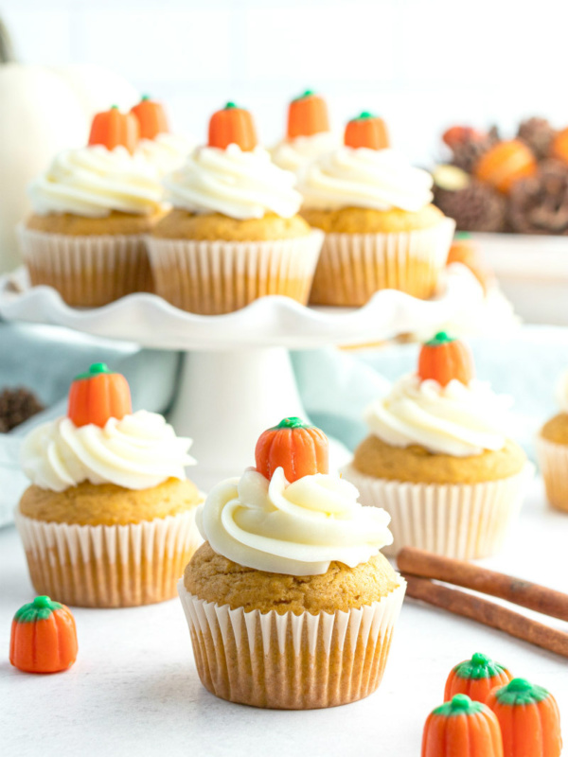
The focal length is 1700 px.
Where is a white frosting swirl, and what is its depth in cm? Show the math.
Position in the image: (292, 522)
Opposite edges: (197, 515), (388, 530)
Apparent size = √((388 - 197)² + (530 - 515)²) = 192 px
Actual size ≈ 6.0 cm
Depth = focal length × actual size / apparent size = 1700 × 6.0 / 192 = 53.1 cm
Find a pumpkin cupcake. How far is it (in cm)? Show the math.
Position in the image: (290, 580)
Opposite edges: (287, 418), (292, 708)
Apparent size = √((292 - 287)² + (708 - 418)²) = 290 px
Actual size ≈ 9.1 cm
Depth = focal length × actual size / apparent size = 1700 × 9.1 / 290 = 53.3 cm
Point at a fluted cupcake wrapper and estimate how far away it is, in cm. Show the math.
Position in the image: (292, 652)
Opposite edges: (195, 652), (388, 650)
Apparent size = √((388 - 195)² + (652 - 650)²) = 193 px
Actual size ≈ 6.1 cm
Depth = focal length × actual size / apparent size = 1700 × 6.1 / 193 = 53.7 cm
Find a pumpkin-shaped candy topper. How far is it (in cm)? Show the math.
Position in the image: (43, 637)
Opposite edges: (39, 672), (48, 597)
Apparent size = √((48 - 39)² + (672 - 597)²) = 76 px
Actual size ≈ 2.5 cm
Depth = focal length × actual size / apparent size = 1700 × 2.5 / 76 = 55.9 cm
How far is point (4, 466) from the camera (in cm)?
73.2
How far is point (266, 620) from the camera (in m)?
0.521
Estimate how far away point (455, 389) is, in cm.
67.2
